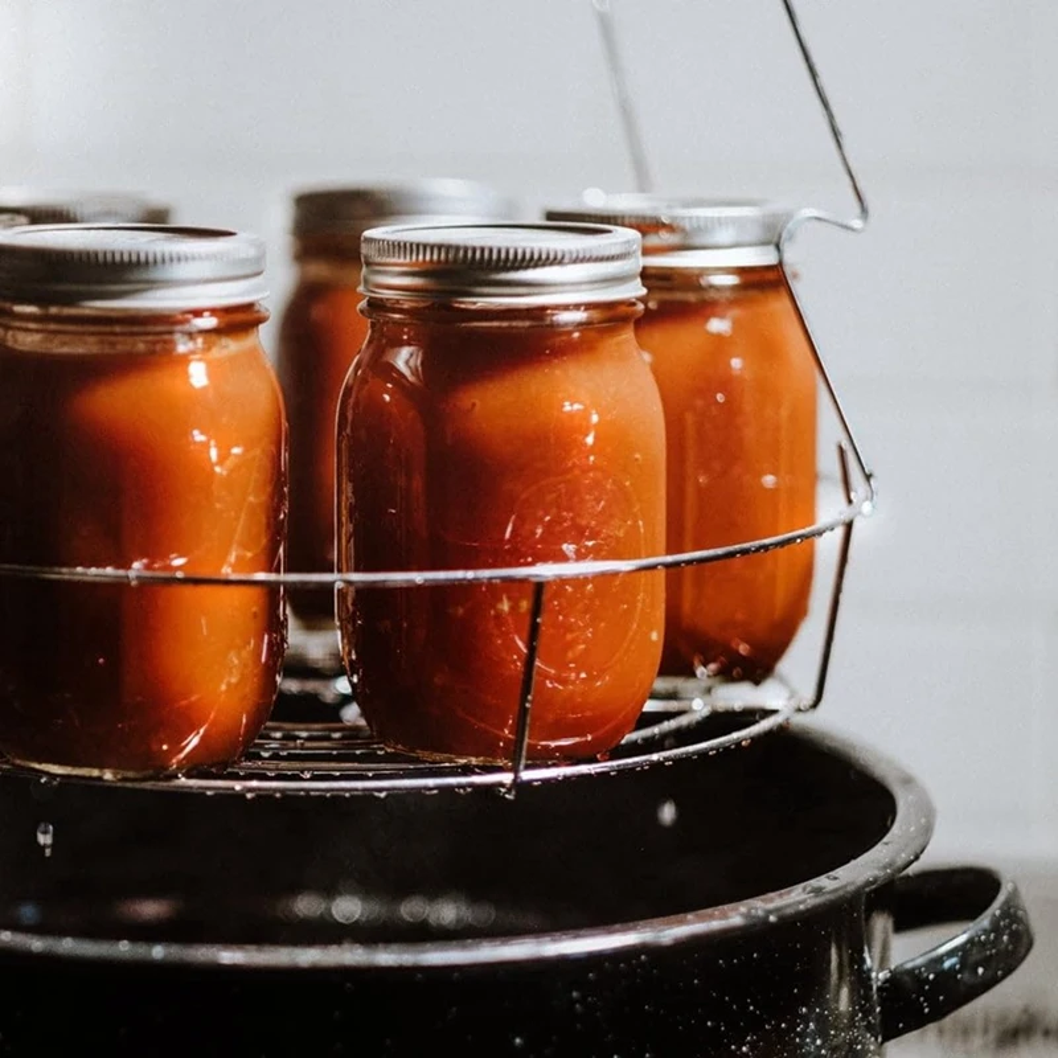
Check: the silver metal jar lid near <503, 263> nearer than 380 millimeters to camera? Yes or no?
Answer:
no
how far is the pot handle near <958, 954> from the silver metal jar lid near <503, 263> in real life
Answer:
218 millimeters
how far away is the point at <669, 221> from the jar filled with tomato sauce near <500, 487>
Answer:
110 millimeters
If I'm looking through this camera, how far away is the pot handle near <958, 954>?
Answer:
650 millimeters
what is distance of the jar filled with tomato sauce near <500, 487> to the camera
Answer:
612 millimeters
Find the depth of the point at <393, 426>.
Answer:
621 millimeters
